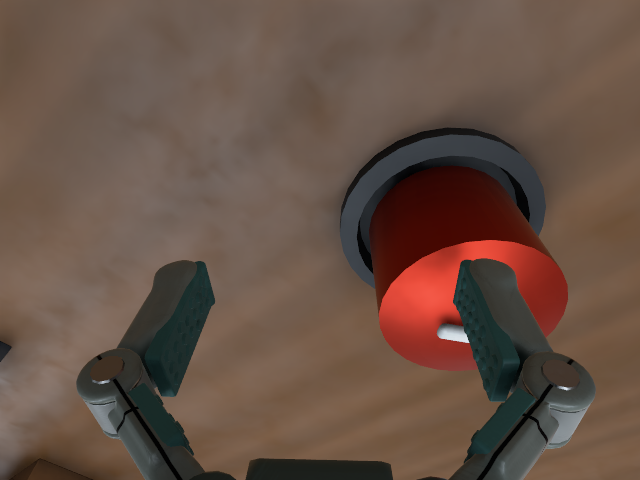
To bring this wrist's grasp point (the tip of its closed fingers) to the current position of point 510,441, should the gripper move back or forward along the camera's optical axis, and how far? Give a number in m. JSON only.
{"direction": "back", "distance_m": 0.048}

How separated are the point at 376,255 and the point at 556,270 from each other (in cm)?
6.5

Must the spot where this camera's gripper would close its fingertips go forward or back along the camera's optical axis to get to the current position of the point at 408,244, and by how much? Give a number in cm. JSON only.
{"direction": "forward", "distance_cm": 3.0}

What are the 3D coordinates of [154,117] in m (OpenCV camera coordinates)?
(-0.071, -0.053, 0.178)

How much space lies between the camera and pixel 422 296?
0.144 metres

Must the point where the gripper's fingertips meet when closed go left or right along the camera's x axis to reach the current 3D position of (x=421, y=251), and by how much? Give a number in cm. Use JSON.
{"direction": "right", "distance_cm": 3.1}

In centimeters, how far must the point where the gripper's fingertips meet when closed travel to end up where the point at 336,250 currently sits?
9.8

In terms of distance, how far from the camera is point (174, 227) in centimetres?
21.2

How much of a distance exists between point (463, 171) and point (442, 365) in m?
0.081

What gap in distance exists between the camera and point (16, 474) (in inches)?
14.80

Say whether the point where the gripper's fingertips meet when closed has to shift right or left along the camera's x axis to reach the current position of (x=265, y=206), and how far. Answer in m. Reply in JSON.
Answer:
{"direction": "left", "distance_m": 0.030}

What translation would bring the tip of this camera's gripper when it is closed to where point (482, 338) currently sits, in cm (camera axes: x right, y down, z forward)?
(3.5, 1.2, -2.2)

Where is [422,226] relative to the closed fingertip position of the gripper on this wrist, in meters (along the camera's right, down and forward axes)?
(0.034, -0.016, 0.032)

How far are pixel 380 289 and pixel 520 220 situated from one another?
0.188ft

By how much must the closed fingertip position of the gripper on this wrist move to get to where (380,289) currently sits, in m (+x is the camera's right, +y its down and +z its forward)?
(0.020, 0.008, 0.037)

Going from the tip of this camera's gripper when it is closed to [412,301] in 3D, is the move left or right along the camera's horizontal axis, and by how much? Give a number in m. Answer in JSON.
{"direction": "right", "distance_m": 0.029}

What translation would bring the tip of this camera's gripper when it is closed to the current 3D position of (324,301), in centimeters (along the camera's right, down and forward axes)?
(-0.1, 2.4, 12.0)

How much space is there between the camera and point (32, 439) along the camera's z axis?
340 millimetres

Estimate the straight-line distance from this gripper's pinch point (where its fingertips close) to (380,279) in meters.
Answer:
0.044

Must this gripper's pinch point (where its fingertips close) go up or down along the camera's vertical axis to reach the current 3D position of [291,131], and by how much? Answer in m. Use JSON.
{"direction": "up", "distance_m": 0.058}
